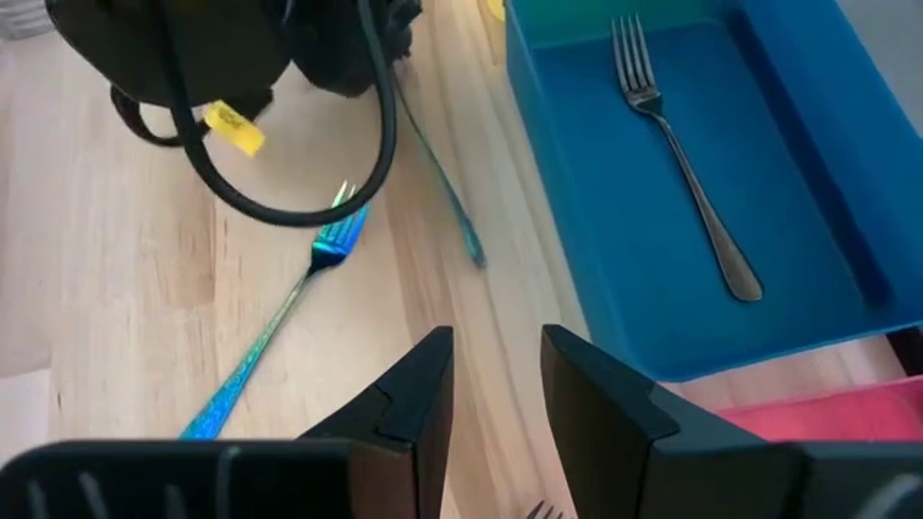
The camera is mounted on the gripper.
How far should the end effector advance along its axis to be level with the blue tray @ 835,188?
186 millimeters.
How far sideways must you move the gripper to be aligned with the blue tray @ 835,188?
Right by 220 millimeters.
